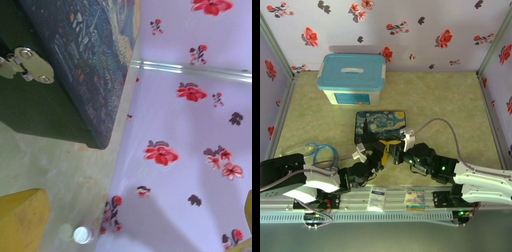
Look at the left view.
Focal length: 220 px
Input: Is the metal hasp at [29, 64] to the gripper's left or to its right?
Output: left
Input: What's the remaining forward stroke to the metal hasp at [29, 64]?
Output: about 0.8 inches
